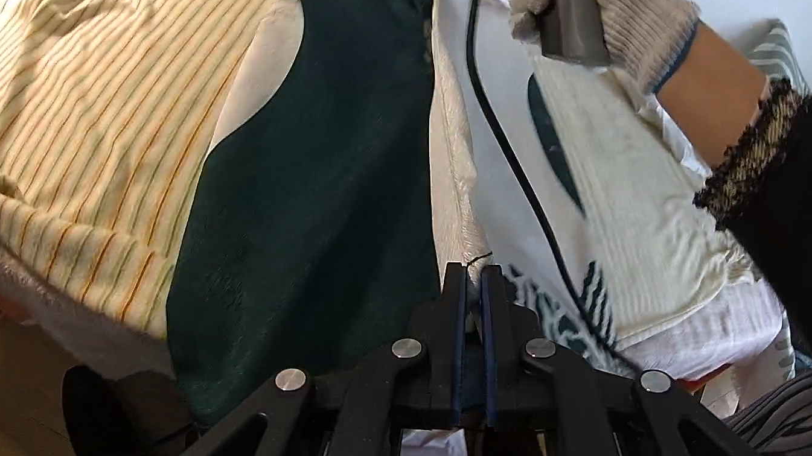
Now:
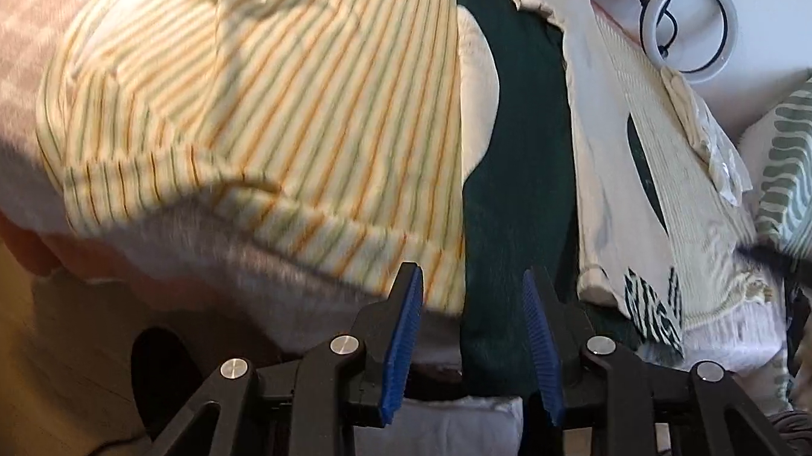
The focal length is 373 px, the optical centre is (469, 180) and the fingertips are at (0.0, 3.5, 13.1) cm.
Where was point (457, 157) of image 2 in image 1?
[210, 139]
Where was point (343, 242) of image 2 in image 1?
[46, 239]
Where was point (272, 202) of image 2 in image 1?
[3, 202]
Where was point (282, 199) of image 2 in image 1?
[11, 199]
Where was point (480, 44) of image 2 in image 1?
[289, 12]
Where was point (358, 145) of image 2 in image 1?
[101, 139]
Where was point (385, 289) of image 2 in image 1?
[86, 296]
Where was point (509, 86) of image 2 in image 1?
[316, 51]
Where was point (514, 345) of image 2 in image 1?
[225, 383]
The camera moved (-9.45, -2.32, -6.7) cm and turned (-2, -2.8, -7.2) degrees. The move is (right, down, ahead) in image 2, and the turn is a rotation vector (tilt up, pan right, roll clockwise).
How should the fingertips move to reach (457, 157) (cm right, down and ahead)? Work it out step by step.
Match in image 1: (210, 139)
Lens distortion: too large to triangulate
Estimated depth ≈ 20.5 cm
Right of the camera = (x - centre x) × depth / focal length = (457 - 469) × 20.5 / 373 = -0.7 cm
Down from the camera = (y - centre y) × depth / focal length = (157 - 180) × 20.5 / 373 = -1.3 cm
From the fingertips = (right, down, depth) - fingertips = (-0.7, -1.3, 20.5) - (0.0, 3.5, 13.1) = (-0.7, -4.8, 7.4) cm
Would the fingertips close on that exact spot? no
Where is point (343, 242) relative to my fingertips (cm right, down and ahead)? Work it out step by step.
Match in image 1: (46, 239)
Lens distortion: too large to triangulate
Estimated depth ≈ 13.6 cm
Right of the camera ≈ -4.8 cm
Down from the camera ≈ 2.4 cm
From the fingertips = (right, down, depth) - fingertips = (-4.8, 2.4, 13.6) - (0.0, 3.5, 13.1) = (-4.8, -1.1, 0.5) cm
Would the fingertips close on that exact spot? maybe
